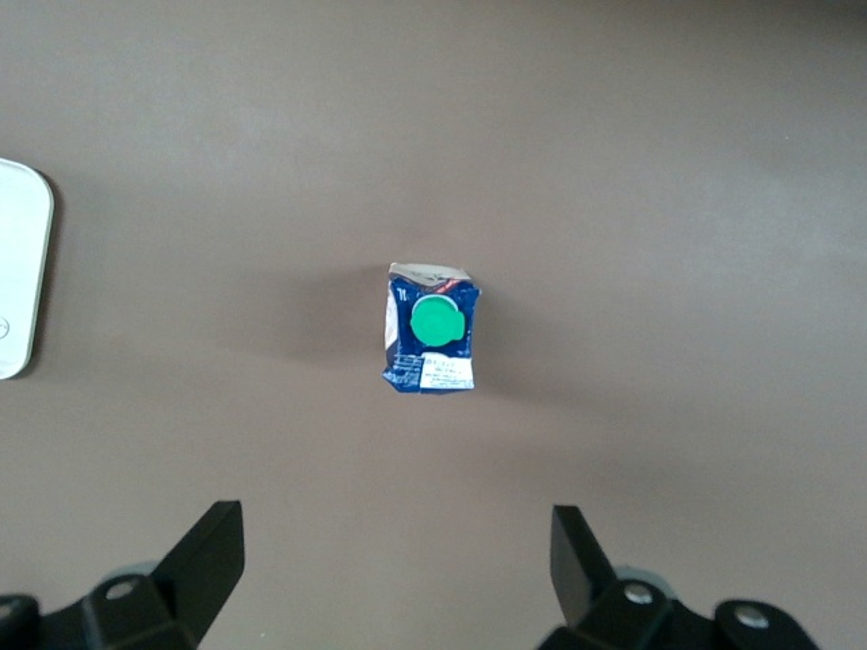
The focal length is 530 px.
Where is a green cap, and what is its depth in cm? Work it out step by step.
Location: (438, 324)
Opposite edges: (411, 320), (465, 320)
Apparent span = 465 - 411 = 54 px
Real span ≈ 3.5 cm
Depth = focal length * real span / apparent span = 530 * 3.5 / 54 = 34.4 cm
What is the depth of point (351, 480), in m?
0.57
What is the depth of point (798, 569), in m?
0.59
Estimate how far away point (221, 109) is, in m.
0.51
